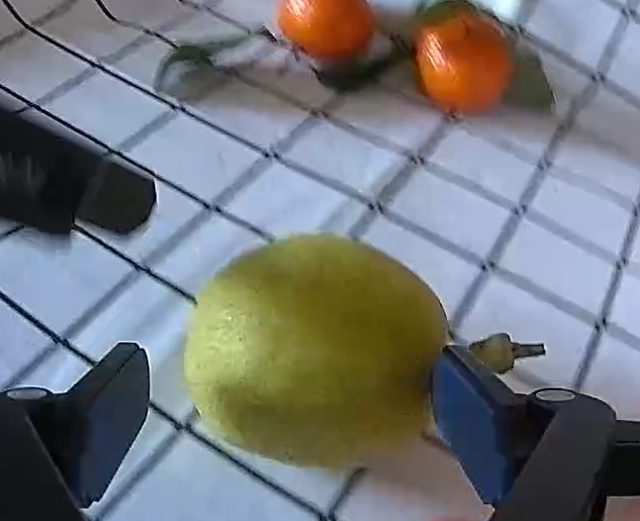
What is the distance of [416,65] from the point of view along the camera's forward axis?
0.327 m

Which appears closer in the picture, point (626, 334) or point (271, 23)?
point (626, 334)

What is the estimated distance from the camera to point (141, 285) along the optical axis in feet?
0.768

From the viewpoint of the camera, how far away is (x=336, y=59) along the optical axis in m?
0.325

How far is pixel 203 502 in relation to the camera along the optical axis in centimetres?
18.7

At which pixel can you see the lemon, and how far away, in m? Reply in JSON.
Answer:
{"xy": [318, 350], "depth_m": 0.126}

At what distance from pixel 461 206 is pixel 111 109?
14.7cm

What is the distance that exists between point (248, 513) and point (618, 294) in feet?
0.530

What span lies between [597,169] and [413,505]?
0.629 ft

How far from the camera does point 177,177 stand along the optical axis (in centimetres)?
27.1

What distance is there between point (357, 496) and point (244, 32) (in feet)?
0.790

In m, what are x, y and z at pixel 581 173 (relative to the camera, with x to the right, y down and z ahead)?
(0.117, -0.037, 0.316)

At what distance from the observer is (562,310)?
25.6cm

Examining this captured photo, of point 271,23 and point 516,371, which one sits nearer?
point 516,371

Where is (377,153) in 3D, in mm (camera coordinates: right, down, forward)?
(24, -44, 301)

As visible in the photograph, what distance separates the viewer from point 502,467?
0.096m

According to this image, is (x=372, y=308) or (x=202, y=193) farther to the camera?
(x=202, y=193)

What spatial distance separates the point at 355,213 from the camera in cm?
27.4
